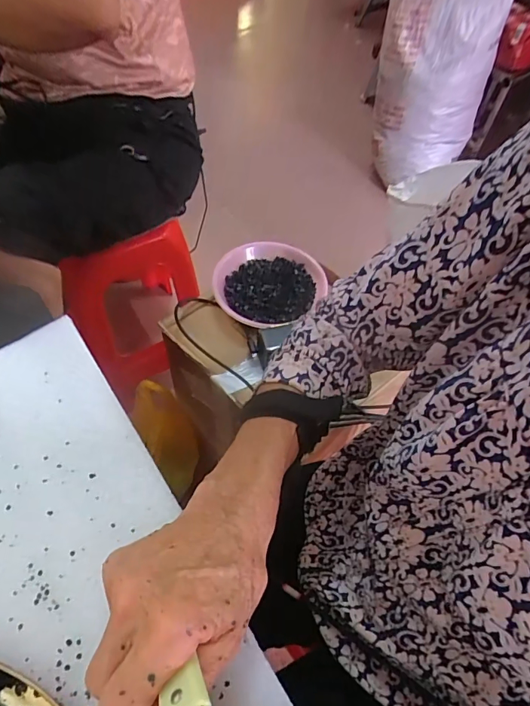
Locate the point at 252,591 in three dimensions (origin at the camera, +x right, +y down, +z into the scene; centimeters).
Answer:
(-0.7, 12.5, 20.9)

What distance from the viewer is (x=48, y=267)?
56.5cm

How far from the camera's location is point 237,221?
78.10 inches

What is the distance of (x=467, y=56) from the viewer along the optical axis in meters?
1.466

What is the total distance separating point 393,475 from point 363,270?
0.524 feet

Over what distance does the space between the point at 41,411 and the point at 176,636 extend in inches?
7.91

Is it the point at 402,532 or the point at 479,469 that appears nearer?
the point at 479,469

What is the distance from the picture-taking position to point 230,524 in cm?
22.6

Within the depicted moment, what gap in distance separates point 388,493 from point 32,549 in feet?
0.852

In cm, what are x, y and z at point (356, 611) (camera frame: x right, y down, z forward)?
(7.8, 22.2, 34.9)

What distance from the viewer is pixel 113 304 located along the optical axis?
145.6 cm

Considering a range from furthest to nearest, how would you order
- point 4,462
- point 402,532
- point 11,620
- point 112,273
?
point 112,273 > point 402,532 > point 4,462 > point 11,620

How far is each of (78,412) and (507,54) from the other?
1.799 meters

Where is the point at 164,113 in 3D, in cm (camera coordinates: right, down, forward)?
(-17.4, -39.0, 79.7)

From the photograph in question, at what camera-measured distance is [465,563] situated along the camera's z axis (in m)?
0.268

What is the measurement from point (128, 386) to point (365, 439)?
900 millimetres

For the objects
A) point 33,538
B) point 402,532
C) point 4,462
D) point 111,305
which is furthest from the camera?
point 111,305

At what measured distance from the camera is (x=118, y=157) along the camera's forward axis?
29.01 inches

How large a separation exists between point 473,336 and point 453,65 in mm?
1493

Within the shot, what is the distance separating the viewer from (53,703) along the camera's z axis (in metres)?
0.197

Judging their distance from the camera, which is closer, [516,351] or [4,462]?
[516,351]

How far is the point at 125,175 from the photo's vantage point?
751 millimetres
